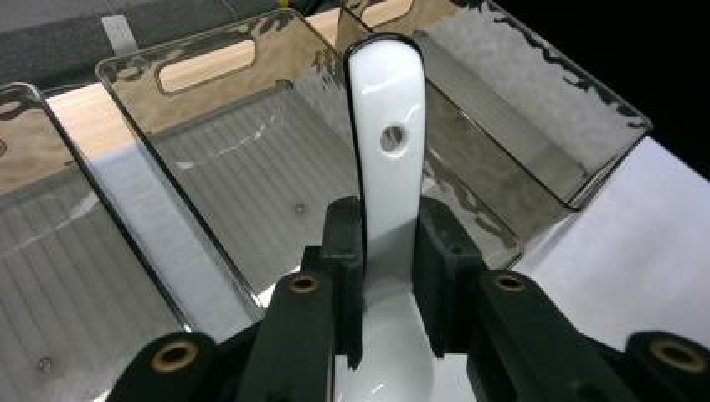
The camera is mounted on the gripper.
What distance separates point (600, 265) from the camera? Answer in a sentence.
The scene depth at point (600, 265) is 32.8 centimeters.

Depth to point (645, 243), please. Answer in a sentence.
The range from the camera to point (645, 243) is 35.2 centimeters.

What's the range from the camera to point (380, 24)? Answer in a sentence.
The depth of point (380, 24) is 38.6 centimeters.

Let me know the depth of point (657, 171). Answer in a sentence.
Point (657, 171) is at a depth of 40.7 centimeters.

